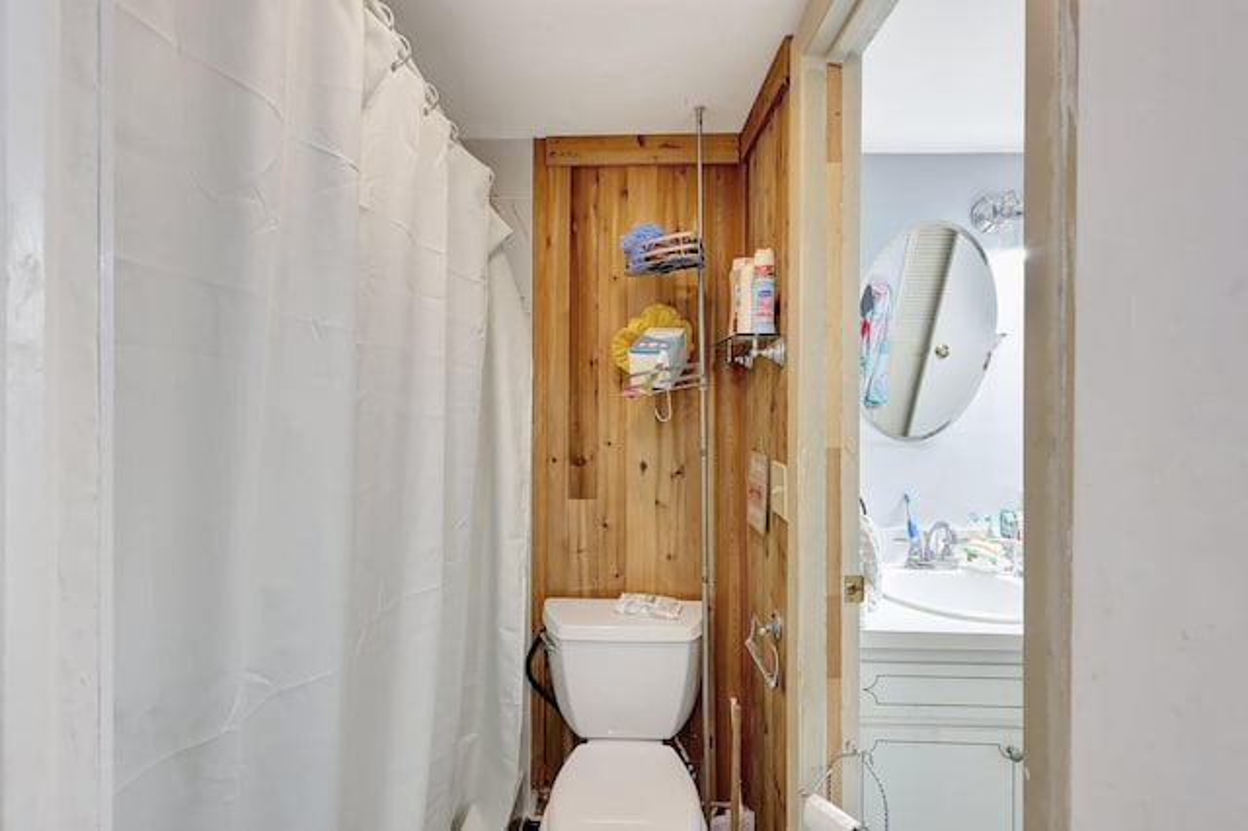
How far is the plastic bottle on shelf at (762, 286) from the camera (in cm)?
153.2
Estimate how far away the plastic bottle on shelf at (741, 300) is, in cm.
161.0
